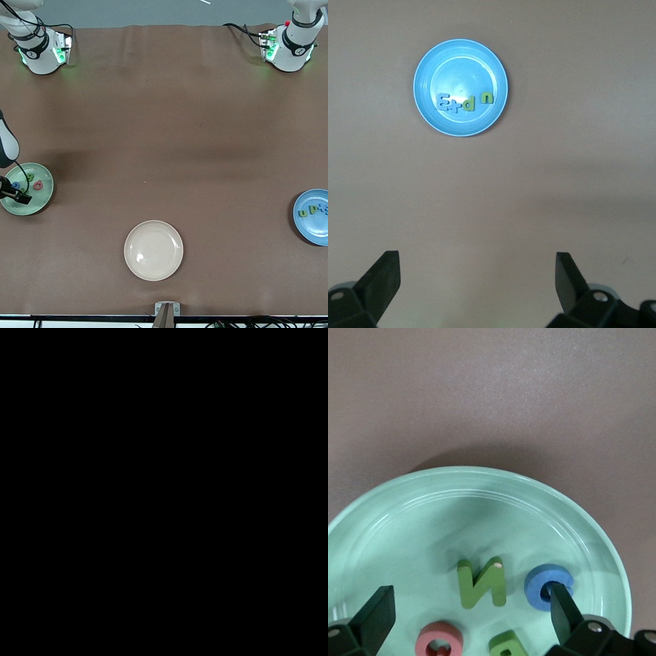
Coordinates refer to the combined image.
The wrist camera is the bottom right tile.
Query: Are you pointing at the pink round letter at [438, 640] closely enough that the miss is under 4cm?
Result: no
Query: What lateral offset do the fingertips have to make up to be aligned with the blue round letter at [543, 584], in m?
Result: Best guess: 0.046m to the right.
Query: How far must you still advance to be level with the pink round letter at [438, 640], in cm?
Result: Roughly 1.8cm ahead of the tips.
